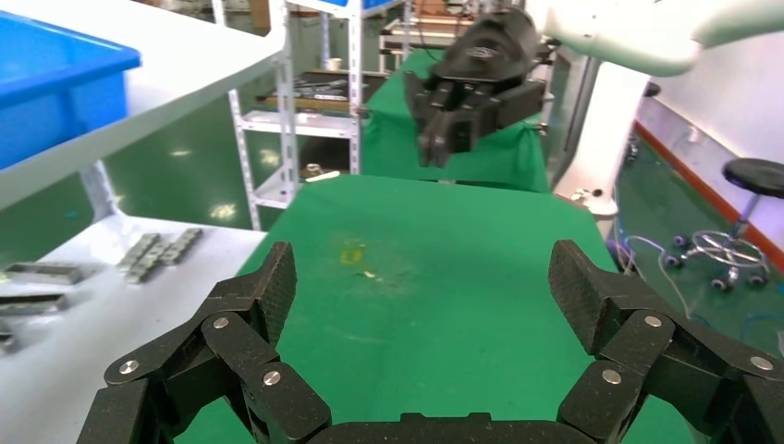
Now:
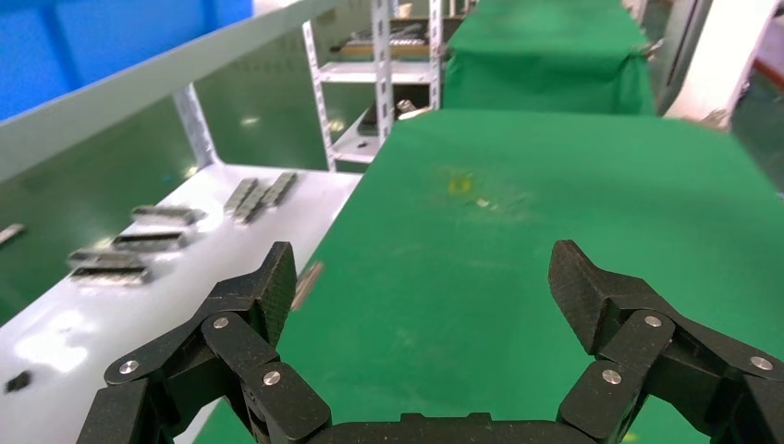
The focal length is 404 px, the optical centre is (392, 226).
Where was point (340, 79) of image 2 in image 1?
[263, 128]
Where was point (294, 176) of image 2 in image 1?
[199, 232]
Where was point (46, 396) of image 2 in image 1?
out of view
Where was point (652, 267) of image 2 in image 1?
[508, 341]
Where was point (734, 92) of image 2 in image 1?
[615, 168]
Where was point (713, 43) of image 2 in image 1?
[596, 120]
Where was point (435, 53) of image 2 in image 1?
[354, 112]
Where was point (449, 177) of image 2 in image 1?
[344, 246]
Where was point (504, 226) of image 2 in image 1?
[386, 298]
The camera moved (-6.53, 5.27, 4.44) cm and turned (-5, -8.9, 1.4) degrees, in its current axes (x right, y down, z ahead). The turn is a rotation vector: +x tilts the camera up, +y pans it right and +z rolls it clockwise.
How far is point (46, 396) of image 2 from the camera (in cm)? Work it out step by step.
Match in image 1: out of view, so can't triangulate
Estimated depth ~ 48.5 cm
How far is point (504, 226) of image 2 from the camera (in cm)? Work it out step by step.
Match in image 1: (386, 298)
Lens distortion: small
With the camera's turn undone = (386, 298) rotated by (5, 8.9, -1.4) degrees = (450, 262)
Shift in x = 450 - 504 = -54 px
Pixels from centre = 450 - 392 = 58 px
Depth = (focal length * move right - pixels from centre * move ahead) / shift = (404 * (-6.53) - 58 * 4.44) / (-54) = (-2638.12 - 257.52) / (-54) = -2895.64 / (-54) = 53.6 cm
